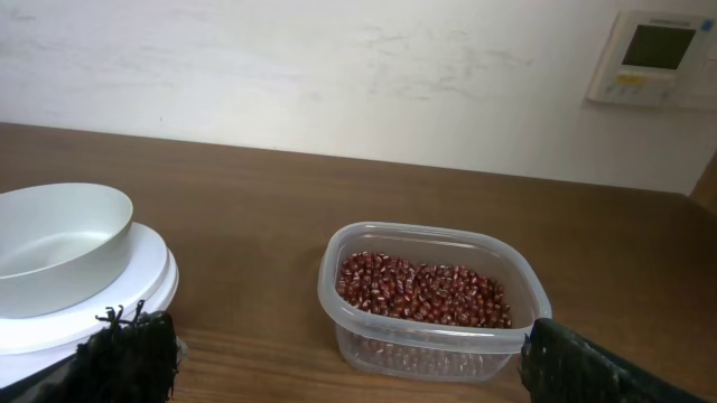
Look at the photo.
### What's the camera depth reading for the wall controller at 652,58? (in metres)
0.521 m

### What's the camera's distance to the bowl at 56,240? (in metres)
0.305 m

### Estimate the distance between the camera and the tub at 431,302. (in metres)
0.274 m

### Would you say the spot at pixel 298,279 is behind the spot at pixel 640,382, depth-wise, from the camera's view? Reply YES or NO.
YES

### Is the spot at pixel 389,302 out past 0.1 m from the camera? Reply YES or NO.
YES

